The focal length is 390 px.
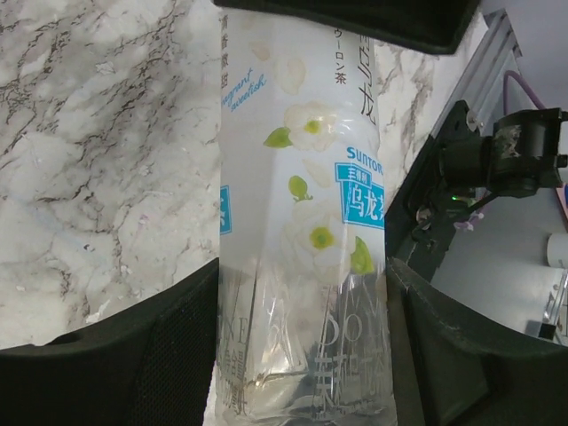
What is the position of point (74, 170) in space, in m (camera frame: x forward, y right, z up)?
(0.250, -0.128, 0.026)

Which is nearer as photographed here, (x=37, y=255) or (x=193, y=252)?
(x=37, y=255)

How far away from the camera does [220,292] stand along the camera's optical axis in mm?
125

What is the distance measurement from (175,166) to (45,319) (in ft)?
0.408

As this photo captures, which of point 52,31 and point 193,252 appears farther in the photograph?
point 193,252

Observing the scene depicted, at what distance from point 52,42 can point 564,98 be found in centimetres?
75.3

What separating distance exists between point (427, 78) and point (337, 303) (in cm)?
44.4

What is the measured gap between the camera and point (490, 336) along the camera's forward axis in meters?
0.069

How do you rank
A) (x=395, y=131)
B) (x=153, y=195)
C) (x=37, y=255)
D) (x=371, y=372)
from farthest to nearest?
(x=395, y=131), (x=153, y=195), (x=37, y=255), (x=371, y=372)

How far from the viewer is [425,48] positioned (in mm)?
119

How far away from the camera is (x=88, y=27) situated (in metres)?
0.254

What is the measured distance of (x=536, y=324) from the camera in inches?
27.36

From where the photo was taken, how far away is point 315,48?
12.5 centimetres

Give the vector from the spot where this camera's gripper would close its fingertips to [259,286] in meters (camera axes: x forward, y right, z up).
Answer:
(-0.035, -0.015, -0.001)

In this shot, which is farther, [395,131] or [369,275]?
[395,131]

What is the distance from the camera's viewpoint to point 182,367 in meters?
0.099

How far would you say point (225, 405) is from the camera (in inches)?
4.45

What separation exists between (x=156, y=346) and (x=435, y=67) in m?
0.508

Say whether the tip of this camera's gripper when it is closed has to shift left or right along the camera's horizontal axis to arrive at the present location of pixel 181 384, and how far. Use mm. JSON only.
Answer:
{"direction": "left", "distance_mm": 34}

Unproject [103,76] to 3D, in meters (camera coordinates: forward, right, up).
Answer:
(0.259, -0.115, 0.087)

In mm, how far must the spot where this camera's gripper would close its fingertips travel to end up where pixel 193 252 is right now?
165

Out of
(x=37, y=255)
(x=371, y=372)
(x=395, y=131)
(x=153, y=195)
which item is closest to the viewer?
(x=371, y=372)

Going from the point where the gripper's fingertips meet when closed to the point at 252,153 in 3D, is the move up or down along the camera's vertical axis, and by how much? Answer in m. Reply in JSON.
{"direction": "up", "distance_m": 0.039}

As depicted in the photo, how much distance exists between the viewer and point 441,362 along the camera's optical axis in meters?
0.072

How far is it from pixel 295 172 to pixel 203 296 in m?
0.046

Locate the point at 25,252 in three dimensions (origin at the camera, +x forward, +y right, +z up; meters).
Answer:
(0.236, -0.148, -0.023)

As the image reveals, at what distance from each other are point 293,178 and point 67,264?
192 millimetres
